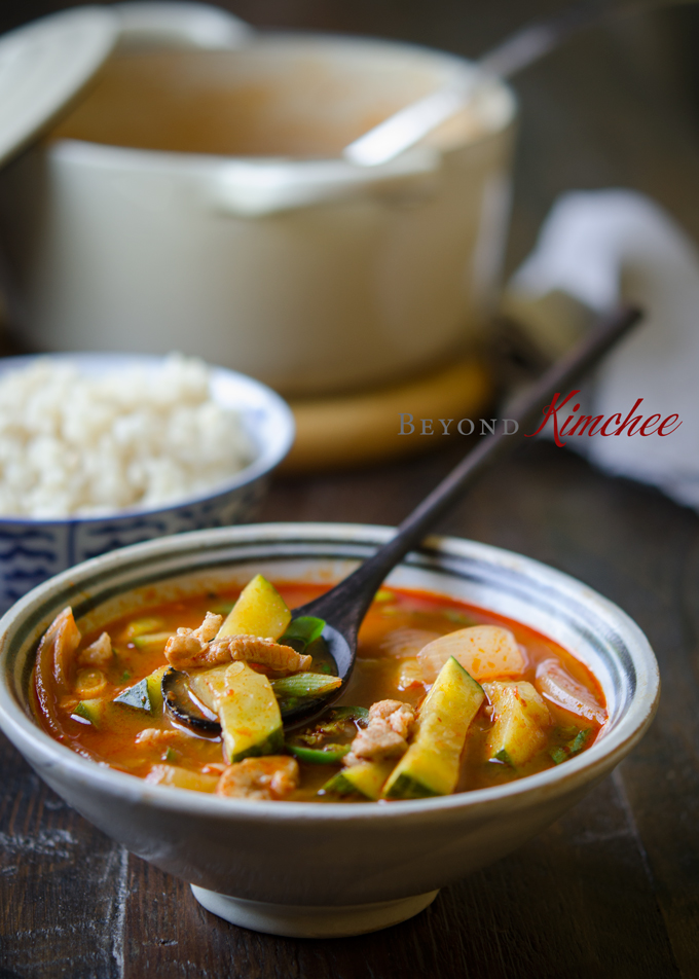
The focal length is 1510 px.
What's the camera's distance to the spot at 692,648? 53 cm
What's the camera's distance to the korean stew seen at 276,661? 39 cm
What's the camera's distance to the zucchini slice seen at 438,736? 37 cm
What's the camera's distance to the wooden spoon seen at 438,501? 46 cm
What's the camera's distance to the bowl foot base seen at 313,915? 37 cm
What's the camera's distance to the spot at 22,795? 44 cm
